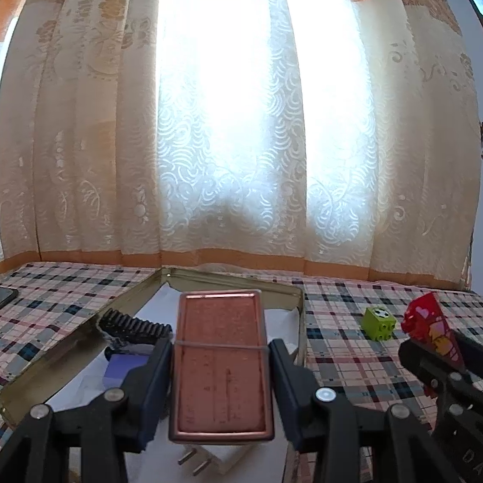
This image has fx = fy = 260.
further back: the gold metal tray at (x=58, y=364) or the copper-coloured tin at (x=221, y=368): The gold metal tray.
